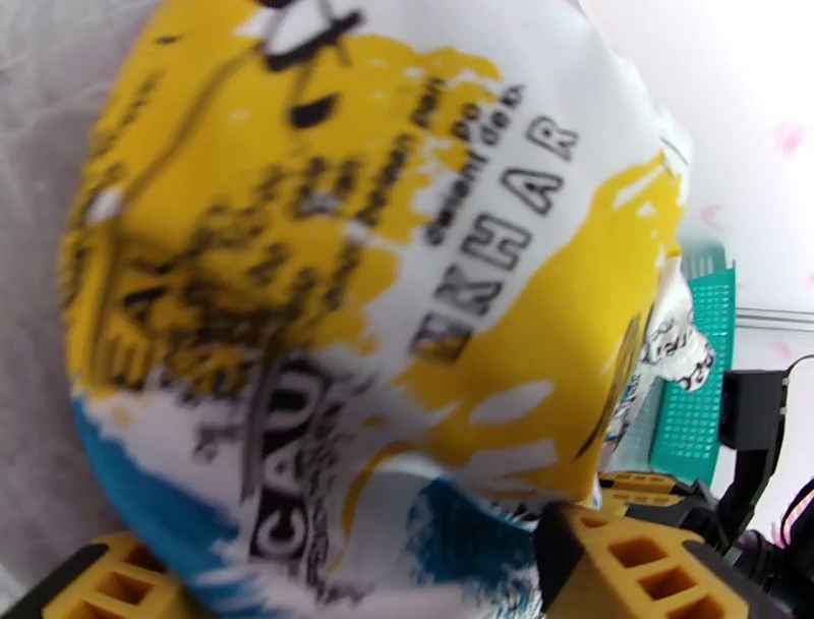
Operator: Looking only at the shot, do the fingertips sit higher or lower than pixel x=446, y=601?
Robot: higher
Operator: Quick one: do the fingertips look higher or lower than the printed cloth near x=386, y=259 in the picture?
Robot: lower
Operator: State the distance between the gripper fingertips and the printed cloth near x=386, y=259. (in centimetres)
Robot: 6.9
